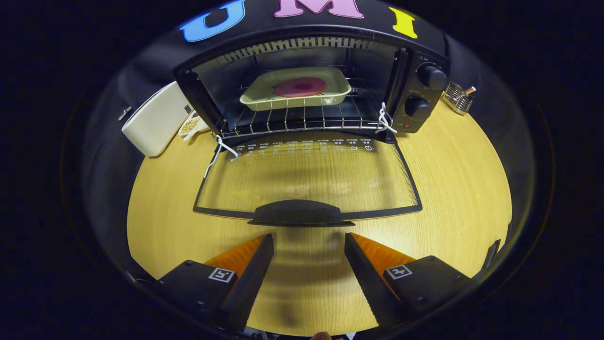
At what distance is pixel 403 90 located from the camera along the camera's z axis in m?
0.139

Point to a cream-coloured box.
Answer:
[156,120]

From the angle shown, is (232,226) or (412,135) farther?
(412,135)

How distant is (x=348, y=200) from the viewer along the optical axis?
0.189 m

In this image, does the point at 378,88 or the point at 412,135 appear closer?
the point at 378,88

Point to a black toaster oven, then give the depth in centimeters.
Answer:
(420, 90), 12.8 centimeters

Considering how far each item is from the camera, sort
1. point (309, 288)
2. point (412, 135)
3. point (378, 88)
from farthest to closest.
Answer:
1. point (412, 135)
2. point (378, 88)
3. point (309, 288)

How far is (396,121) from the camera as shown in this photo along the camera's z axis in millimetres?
194

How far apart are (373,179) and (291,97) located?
0.166 metres

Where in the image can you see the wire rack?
[302, 120]

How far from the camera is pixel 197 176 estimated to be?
0.232m

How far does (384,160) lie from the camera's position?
0.217 meters

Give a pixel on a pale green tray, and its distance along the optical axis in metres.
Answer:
(331, 97), 0.167 metres

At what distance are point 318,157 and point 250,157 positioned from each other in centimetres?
10.8

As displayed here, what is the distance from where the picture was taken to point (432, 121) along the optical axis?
25.6 centimetres

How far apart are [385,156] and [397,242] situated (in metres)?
0.149

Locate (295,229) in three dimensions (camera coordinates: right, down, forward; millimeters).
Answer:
(-14, 74, 177)

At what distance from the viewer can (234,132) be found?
0.208m

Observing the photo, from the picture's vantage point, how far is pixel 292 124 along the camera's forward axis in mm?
202

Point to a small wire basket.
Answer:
(457, 98)

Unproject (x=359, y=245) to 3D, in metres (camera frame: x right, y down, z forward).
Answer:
(0.046, 0.069, 0.117)

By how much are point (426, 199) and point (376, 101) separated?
186mm
